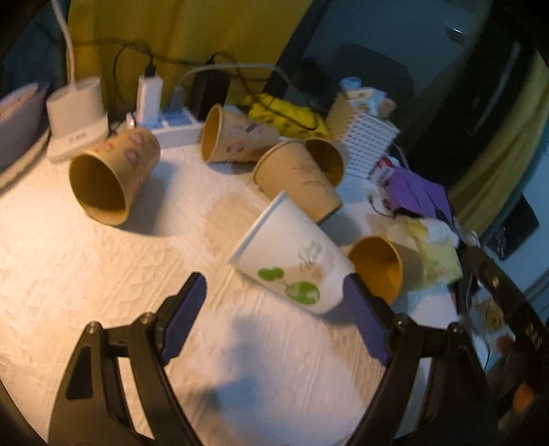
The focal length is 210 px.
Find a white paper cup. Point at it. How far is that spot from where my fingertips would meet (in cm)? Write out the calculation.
Where the fingertips would meet: pixel (272, 277), depth ≈ 13.1 cm
White paper cup: pixel (284, 251), depth ≈ 13.4 cm
Forward = object depth − fingertip depth = 13.4 − 13.1 = 0.3 cm
Right of the fingertips ≈ 0.8 cm
Down from the fingertips ≈ -1.6 cm
Total distance = √(forward² + right² + down²) = √(0.3² + 0.8² + (-1.6)²) = 1.8 cm
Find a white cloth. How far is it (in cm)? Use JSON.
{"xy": [261, 372], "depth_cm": 12.6}
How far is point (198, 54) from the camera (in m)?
0.201
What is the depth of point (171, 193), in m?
0.197
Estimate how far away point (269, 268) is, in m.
0.137
